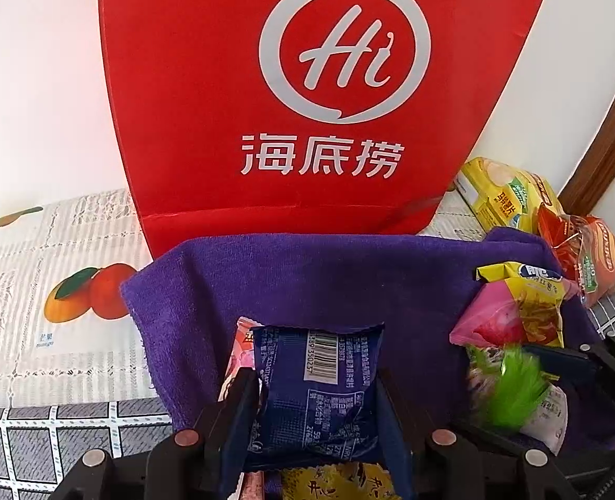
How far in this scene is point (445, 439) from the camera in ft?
0.214

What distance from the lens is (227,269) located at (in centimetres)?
19.3

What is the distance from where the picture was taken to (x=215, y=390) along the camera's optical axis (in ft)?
0.474

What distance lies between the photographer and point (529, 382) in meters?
0.130

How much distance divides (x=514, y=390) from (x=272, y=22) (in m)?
0.203

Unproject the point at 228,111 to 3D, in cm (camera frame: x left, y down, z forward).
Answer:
(3.9, -6.9, 14.5)

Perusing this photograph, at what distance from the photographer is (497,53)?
0.137m

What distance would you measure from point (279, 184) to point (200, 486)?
6.41 inches

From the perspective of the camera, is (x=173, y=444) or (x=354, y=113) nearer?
(x=173, y=444)

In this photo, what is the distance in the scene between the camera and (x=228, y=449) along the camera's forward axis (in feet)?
0.221

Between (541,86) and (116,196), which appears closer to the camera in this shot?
(116,196)

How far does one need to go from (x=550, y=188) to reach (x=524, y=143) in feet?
0.263

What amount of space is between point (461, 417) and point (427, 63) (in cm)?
20.9

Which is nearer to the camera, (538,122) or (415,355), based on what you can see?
(415,355)

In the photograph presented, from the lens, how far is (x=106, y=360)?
0.163 m

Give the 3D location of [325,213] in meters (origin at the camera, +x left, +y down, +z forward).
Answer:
(-0.012, -0.025, 0.214)

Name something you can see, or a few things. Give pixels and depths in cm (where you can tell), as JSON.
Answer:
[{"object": "fruit-print sheet", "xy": [32, 298]}, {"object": "red bag", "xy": [320, 78], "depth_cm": 14.0}, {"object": "dark blue snack packet", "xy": [317, 392], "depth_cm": 9.9}, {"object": "purple cloth", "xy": [320, 277], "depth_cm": 20.9}]

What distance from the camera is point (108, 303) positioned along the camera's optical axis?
0.190 meters
